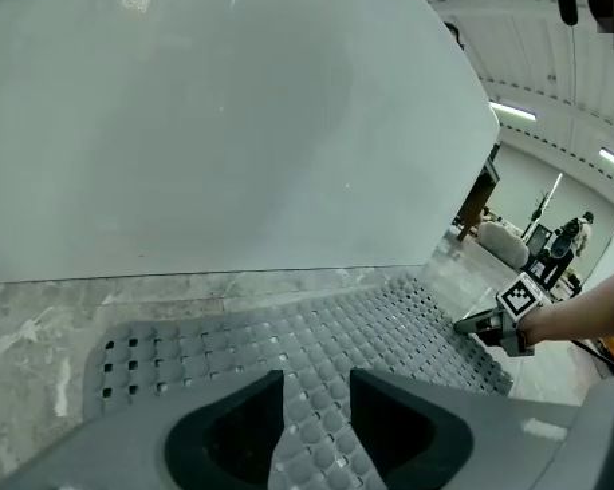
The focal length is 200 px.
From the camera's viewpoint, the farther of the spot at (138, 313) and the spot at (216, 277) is the spot at (216, 277).
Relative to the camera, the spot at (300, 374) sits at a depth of 8 in.
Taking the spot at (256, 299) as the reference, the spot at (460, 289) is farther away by 13 in.
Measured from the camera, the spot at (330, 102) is 10 in away.
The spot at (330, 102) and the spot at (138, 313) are 15 in apart.
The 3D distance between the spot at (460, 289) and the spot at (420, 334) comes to 18 in.
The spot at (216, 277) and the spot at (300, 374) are 8 in apart.
